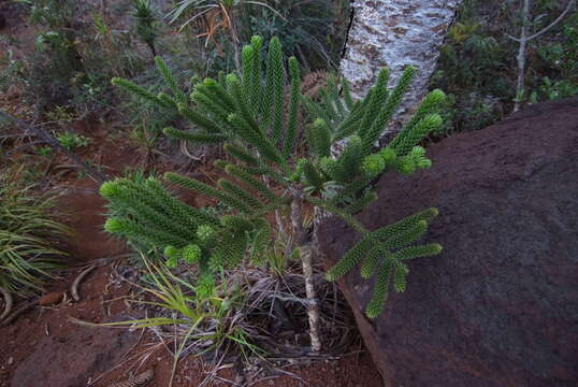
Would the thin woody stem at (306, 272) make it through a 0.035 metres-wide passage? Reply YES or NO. YES
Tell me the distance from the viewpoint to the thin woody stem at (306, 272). About 0.883 metres.
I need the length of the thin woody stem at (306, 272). Approximately 0.332 metres.
